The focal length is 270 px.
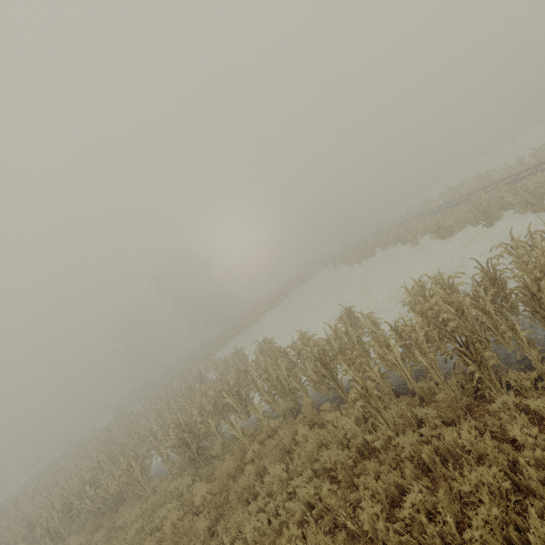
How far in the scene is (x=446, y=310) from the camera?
7352 millimetres

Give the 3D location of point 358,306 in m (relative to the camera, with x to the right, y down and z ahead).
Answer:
(5.59, 2.24, 17.75)

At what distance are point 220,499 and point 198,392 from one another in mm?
7653

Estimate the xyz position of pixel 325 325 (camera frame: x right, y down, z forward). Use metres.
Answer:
(3.58, 3.62, 18.54)

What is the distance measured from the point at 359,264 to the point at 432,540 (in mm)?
26067

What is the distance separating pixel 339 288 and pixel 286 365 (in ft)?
51.4

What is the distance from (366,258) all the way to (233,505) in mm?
25838

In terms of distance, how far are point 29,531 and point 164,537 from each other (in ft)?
38.9

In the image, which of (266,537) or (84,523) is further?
(84,523)

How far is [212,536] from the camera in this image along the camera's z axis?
283 inches

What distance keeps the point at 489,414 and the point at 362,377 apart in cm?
303

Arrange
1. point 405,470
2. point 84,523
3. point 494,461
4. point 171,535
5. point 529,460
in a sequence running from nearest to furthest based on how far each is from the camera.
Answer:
point 529,460, point 494,461, point 405,470, point 171,535, point 84,523

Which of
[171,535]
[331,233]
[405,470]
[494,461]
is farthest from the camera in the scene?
[331,233]

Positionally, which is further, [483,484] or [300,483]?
[300,483]

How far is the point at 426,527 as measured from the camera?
4.19 meters

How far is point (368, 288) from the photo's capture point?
20.1 metres

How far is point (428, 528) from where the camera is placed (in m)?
4.18

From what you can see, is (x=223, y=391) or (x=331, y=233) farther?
(x=331, y=233)

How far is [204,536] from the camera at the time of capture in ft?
24.2

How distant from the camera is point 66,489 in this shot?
575 inches
